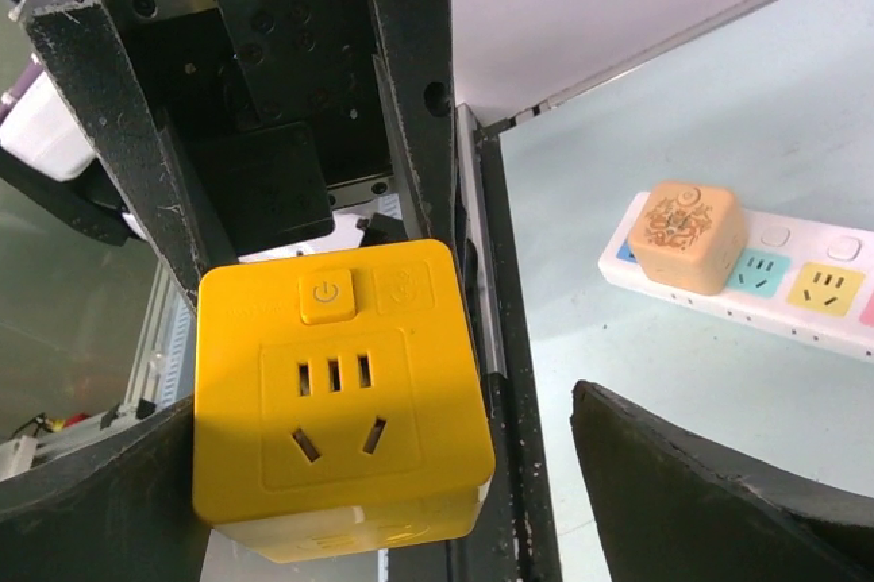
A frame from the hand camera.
1. In a Cartesian frame with y pointing up over the image, would subtracting the y of the yellow cube plug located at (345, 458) from the y of the white power strip give a positive or negative number?
positive
2. In a horizontally flipped copy of this photo, is the white power strip to the left or right of the yellow cube plug?
left
3. On the horizontal interval spanning the centers of the white power strip and the yellow cube plug, which end, left or right, is the white power strip at?
right
4. If a lamp at the camera lit two equally pale objects, which would get less light, the white power strip or the yellow cube plug?
the white power strip
5. Which has less clearance from the photo's top edge, the white power strip or the yellow cube plug?
the white power strip
6. Does reaching the white power strip with the camera take a longer move than reaching the yellow cube plug?
yes
